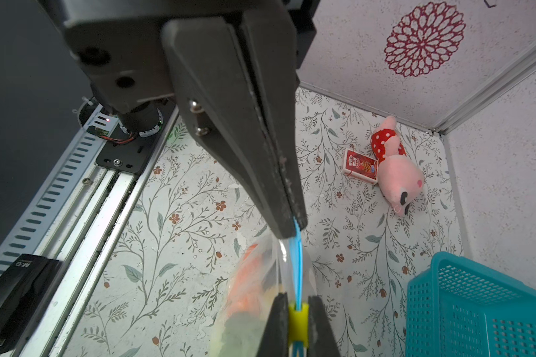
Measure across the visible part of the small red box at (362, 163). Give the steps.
Actual span ~ 6.0 cm
Opposite edges: (357, 178), (365, 155)
Apparent span = sqrt((365 - 357)**2 + (178 - 155)**2) = 24 px
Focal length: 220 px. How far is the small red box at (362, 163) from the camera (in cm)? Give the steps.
Depth = focal length * actual span / apparent span = 220 * 6.0 / 24 = 55.0 cm
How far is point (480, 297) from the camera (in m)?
0.450
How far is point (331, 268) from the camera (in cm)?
42.4
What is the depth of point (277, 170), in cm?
8.7
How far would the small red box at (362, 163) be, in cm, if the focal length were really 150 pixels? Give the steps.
Depth = focal length * actual span / apparent span = 150 * 6.0 / 24 = 37.5 cm
